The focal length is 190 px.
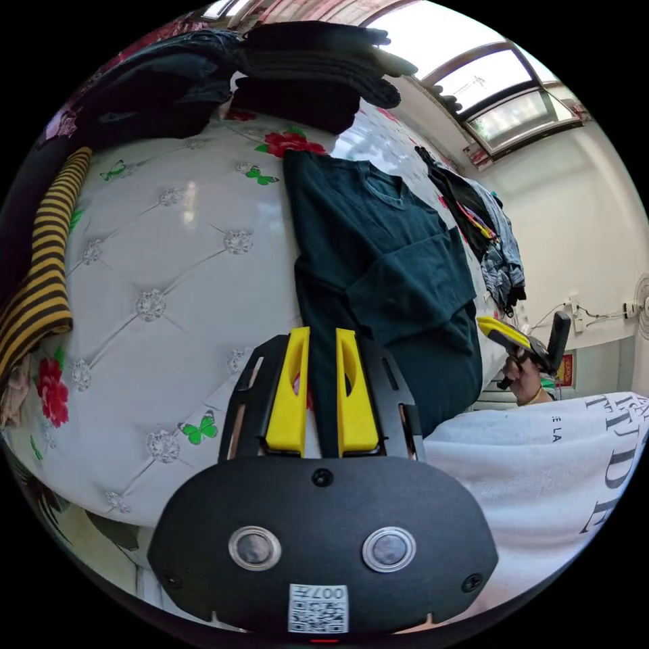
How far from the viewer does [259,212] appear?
217mm

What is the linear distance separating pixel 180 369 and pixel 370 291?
0.246 m

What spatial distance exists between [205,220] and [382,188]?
383 millimetres

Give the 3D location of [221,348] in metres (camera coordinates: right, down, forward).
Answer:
(-0.106, 0.018, 0.175)

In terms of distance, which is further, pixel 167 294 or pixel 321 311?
pixel 321 311

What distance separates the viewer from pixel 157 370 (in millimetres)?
139

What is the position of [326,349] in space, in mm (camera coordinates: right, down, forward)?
(1, 22, 221)

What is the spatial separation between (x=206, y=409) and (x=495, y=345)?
2.945 feet

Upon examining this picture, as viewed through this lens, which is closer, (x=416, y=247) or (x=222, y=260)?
(x=222, y=260)

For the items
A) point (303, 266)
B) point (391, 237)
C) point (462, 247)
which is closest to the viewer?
point (303, 266)

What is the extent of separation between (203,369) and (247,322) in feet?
0.220

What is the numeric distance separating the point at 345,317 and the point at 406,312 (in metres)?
0.111

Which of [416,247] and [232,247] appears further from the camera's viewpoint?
[416,247]

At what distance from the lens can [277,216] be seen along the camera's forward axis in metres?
0.229

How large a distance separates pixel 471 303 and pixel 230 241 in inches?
22.27

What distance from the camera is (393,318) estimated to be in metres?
0.275

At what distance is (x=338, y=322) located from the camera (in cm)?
23.8

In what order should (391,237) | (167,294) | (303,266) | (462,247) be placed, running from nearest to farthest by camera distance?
(167,294), (303,266), (391,237), (462,247)

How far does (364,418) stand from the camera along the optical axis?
0.070 m

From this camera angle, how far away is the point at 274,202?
0.753 feet

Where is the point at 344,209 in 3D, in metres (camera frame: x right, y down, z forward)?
(0.030, -0.196, 0.272)

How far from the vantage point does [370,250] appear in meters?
0.255

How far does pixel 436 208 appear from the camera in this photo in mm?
527
